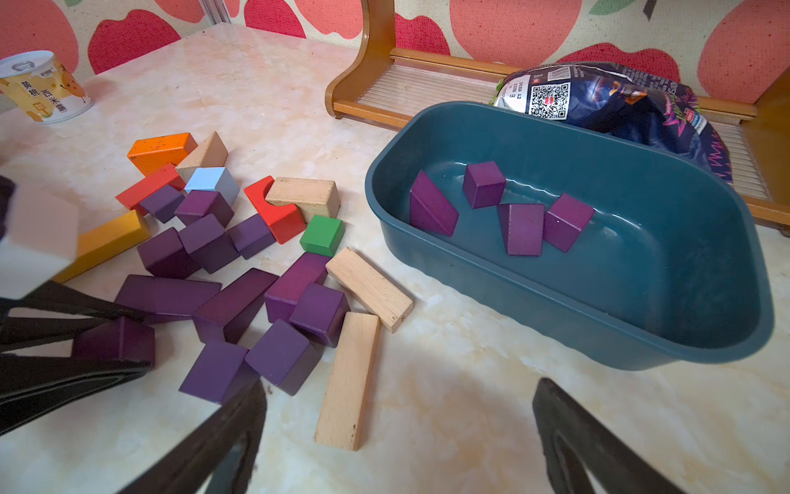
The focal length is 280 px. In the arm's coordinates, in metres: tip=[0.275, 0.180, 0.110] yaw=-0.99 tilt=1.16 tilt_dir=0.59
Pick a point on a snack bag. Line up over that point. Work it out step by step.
Snack bag: at (619, 103)
Where the gripper would land: (403, 435)
Error right in the picture ≈ 0.189 m
Error up in the picture ≈ 0.215 m
Picture right, in the arm's axes = (cos(yaw), sin(yaw)) = (cos(-0.99), sin(-0.99)) = (0.549, -0.836)
Picture up, in the arm's axes = (-sin(yaw), cos(yaw)) = (0.836, 0.549)
Move = error right × picture right + error up × picture up = 0.189 × (0.549, -0.836) + 0.215 × (0.836, 0.549) = (0.284, -0.040) m
Goal = tip + move = (0.275, 0.180) + (0.284, -0.040) = (0.559, 0.140) m
Distance to move = √(0.284² + (-0.040)²) = 0.287 m
Lined up before the move (within 0.02 m)? 0.287 ≥ 0.02, so no
